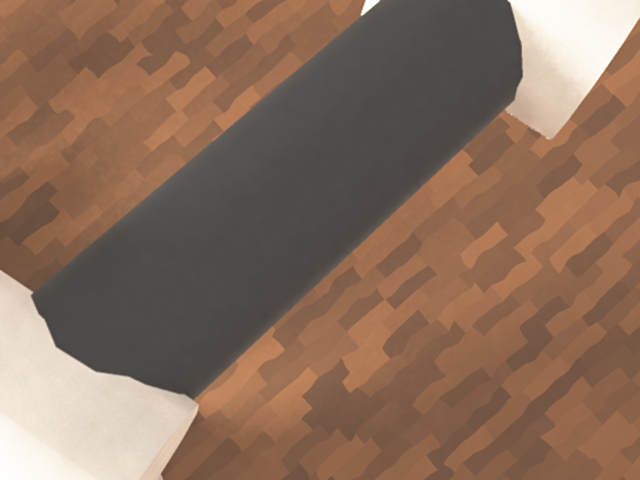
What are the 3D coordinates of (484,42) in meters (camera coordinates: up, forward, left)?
(0.093, 0.588, -0.078)

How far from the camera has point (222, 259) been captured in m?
0.530

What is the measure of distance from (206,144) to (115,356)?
396 millimetres

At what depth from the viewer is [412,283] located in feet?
2.880

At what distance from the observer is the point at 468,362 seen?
87.2 centimetres

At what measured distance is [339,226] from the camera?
1.837 feet

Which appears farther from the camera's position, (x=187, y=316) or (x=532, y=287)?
(x=532, y=287)

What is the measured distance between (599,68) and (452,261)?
0.306m

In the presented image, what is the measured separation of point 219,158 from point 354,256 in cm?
33.7

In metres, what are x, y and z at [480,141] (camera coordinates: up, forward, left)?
(0.071, 0.892, -0.115)

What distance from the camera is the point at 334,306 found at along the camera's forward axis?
87.5 cm

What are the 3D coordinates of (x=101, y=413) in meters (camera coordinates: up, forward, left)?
(-0.069, 0.491, 0.086)

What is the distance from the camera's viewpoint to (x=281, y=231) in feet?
1.780

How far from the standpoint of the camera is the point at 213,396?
865 millimetres

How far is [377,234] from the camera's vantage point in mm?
882

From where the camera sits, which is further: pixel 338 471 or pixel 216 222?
pixel 338 471

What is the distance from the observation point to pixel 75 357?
1.661ft

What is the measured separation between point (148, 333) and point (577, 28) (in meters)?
0.250

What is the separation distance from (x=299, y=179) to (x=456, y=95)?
0.091m

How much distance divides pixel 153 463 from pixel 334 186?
0.477ft

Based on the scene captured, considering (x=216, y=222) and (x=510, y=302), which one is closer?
(x=216, y=222)
